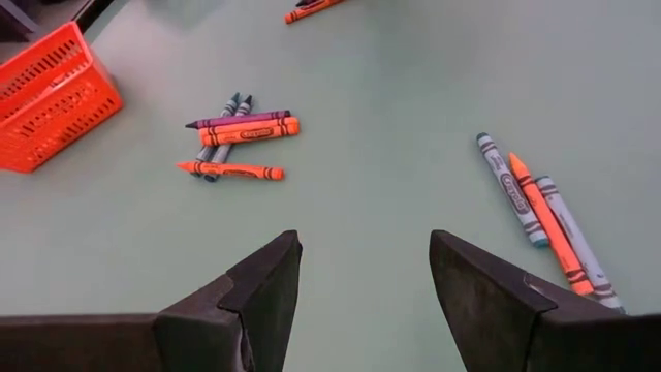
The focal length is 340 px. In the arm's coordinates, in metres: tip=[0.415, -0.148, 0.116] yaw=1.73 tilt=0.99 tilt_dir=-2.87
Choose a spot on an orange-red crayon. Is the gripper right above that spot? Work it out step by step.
Orange-red crayon: at (202, 166)
Spot straight below the gripper: (383, 329)
Error right in the image ≈ -0.136 m
Error up in the image ≈ 0.129 m
Image right, in the arm's axes = (cos(yaw), sin(yaw)) = (cos(1.73), sin(1.73)) = (-0.159, 0.987)
Image up, in the arm's axes = (-sin(yaw), cos(yaw)) = (-0.987, -0.159)
Move = error right · image right + error up · image up = -0.136 · (-0.159, 0.987) + 0.129 · (-0.987, -0.159) = (-0.106, -0.155) m
Target = tip + move = (0.415, -0.148) + (-0.106, -0.155) = (0.309, -0.303) m
Length of the move = √((-0.106)² + (-0.155)²) = 0.188 m
Lined up (within 0.02 m)? 0.188 ≥ 0.02, so no
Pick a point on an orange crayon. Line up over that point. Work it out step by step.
Orange crayon: at (266, 132)
Spot straight below the gripper: (383, 329)
Error right in the image ≈ -0.082 m
Error up in the image ≈ 0.156 m
Image right, in the arm's axes = (cos(yaw), sin(yaw)) = (cos(1.73), sin(1.73)) = (-0.159, 0.987)
Image up, in the arm's axes = (-sin(yaw), cos(yaw)) = (-0.987, -0.159)
Move = error right · image right + error up · image up = -0.082 · (-0.159, 0.987) + 0.156 · (-0.987, -0.159) = (-0.141, -0.106) m
Target = tip + move = (0.415, -0.148) + (-0.141, -0.106) = (0.274, -0.254) m
Length of the move = √((-0.141)² + (-0.106)²) = 0.176 m
Already lined up (within 0.02 m)? 0.176 ≥ 0.02, so no
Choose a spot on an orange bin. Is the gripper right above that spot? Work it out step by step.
Orange bin: at (60, 97)
Spot straight below the gripper: (383, 329)
Error right in the image ≈ -0.290 m
Error up in the image ≈ 0.214 m
Image right, in the arm's axes = (cos(yaw), sin(yaw)) = (cos(1.73), sin(1.73)) = (-0.159, 0.987)
Image up, in the arm's axes = (-sin(yaw), cos(yaw)) = (-0.987, -0.159)
Move = error right · image right + error up · image up = -0.290 · (-0.159, 0.987) + 0.214 · (-0.987, -0.159) = (-0.165, -0.320) m
Target = tip + move = (0.415, -0.148) + (-0.165, -0.320) = (0.250, -0.468) m
Length of the move = √((-0.165)² + (-0.320)²) = 0.360 m
Lined up (within 0.02 m)? 0.360 ≥ 0.02, so no
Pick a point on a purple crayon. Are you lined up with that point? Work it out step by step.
Purple crayon: at (208, 123)
Spot straight below the gripper: (383, 329)
Error right in the image ≈ -0.136 m
Error up in the image ≈ 0.171 m
Image right, in the arm's axes = (cos(yaw), sin(yaw)) = (cos(1.73), sin(1.73)) = (-0.159, 0.987)
Image up, in the arm's axes = (-sin(yaw), cos(yaw)) = (-0.987, -0.159)
Move = error right · image right + error up · image up = -0.136 · (-0.159, 0.987) + 0.171 · (-0.987, -0.159) = (-0.147, -0.161) m
Target = tip + move = (0.415, -0.148) + (-0.147, -0.161) = (0.268, -0.309) m
Length of the move = √((-0.147)² + (-0.161)²) = 0.218 m
Lined up (within 0.02 m)? 0.218 ≥ 0.02, so no
